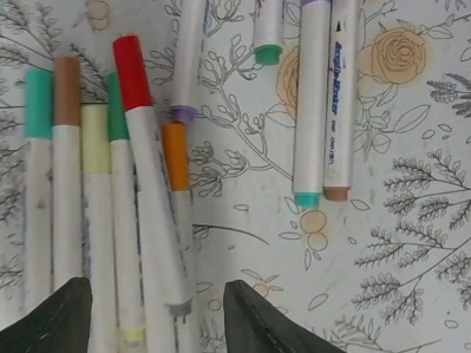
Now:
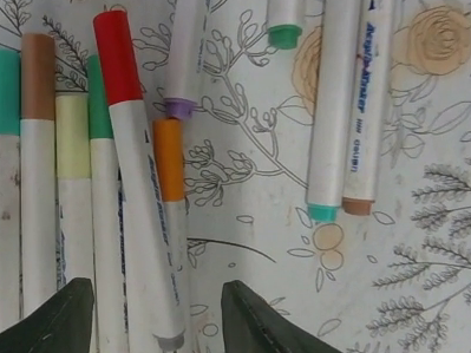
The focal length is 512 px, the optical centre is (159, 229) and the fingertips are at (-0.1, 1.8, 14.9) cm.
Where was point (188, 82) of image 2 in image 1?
[190, 92]
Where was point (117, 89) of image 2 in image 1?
[132, 97]
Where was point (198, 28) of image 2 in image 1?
[197, 50]
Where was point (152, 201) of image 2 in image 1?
[162, 190]
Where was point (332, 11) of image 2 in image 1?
[306, 33]
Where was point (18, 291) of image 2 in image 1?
[49, 272]
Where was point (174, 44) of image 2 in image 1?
[177, 62]
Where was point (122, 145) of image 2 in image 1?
[136, 144]
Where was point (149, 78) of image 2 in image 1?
[158, 91]
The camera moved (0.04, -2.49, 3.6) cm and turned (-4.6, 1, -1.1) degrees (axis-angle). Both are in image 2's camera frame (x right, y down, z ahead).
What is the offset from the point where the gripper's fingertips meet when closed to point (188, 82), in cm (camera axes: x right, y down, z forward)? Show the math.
Same point in image 1: (190, 92)
Lens distortion: small
With the camera's turn undone = (190, 92) rotated by (4.6, -1, 1.1) degrees = (185, 48)
Shift in y = 48 - 82 = -34 px
Pixels from centre = 48 - 229 = -181 px
Depth = (focal length · move down - pixels from centre · move ahead) / shift = (512 · (-2.49) - (-181) · 3.6) / (-34) = (-1274.88 - (-651.6)) / (-34) = -623.28 / (-34) = 18.3 cm
Right of the camera = (x - centre x) · depth / focal length = (188 - 159) · 18.3 / 512 = 1.0 cm
Down from the camera = (y - centre y) · depth / focal length = (82 - 229) · 18.3 / 512 = -5.3 cm
Offset = (right, down, depth) - fingertips = (1.0, -5.3, 18.3) - (-0.1, 1.8, 14.9) = (1.1, -7.1, 3.4) cm
Between the fingers? no
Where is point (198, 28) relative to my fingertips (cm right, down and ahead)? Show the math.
Same point in image 1: (197, 50)
Lens distortion: small
With the camera's turn undone = (197, 50) rotated by (4.6, -1, 1.1) degrees = (193, 3)
Shift in y = 3 - 28 = -25 px
Pixels from centre = 3 - 229 = -226 px
Depth = (focal length · move down - pixels from centre · move ahead) / shift = (512 · (-2.49) - (-226) · 3.6) / (-25) = (-1274.88 - (-813.6)) / (-25) = -461.28 / (-25) = 18.5 cm
Right of the camera = (x - centre x) · depth / focal length = (198 - 159) · 18.5 / 512 = 1.4 cm
Down from the camera = (y - centre y) · depth / focal length = (28 - 229) · 18.5 / 512 = -7.3 cm
Offset = (right, down, depth) - fingertips = (1.4, -7.3, 18.5) - (-0.1, 1.8, 14.9) = (1.5, -9.1, 3.6) cm
Between the fingers? no
